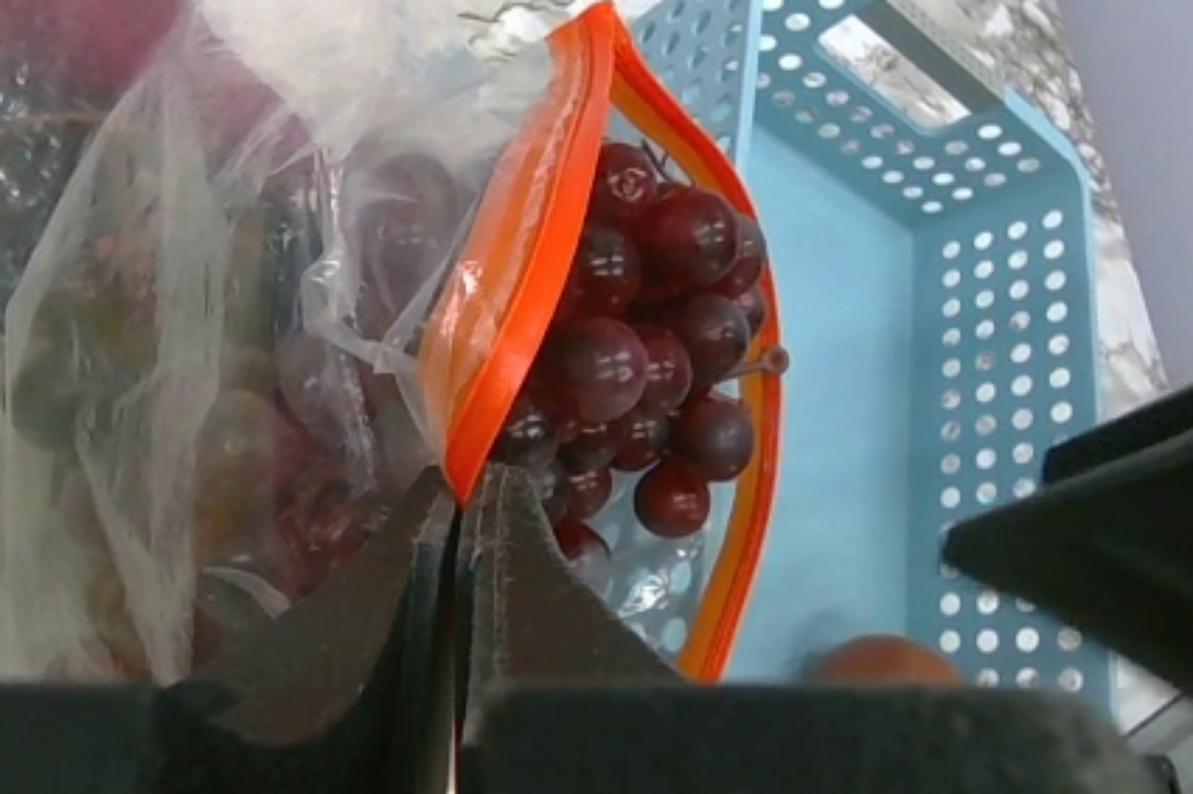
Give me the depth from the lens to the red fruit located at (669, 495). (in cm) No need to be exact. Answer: The camera is 23 centimeters from the red fruit located at (669, 495).
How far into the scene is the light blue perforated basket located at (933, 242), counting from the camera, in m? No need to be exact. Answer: Depth: 0.51 meters.
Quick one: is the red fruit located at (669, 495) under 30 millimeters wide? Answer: yes
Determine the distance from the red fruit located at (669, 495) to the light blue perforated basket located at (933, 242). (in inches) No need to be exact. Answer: Around 13 inches, point to point.
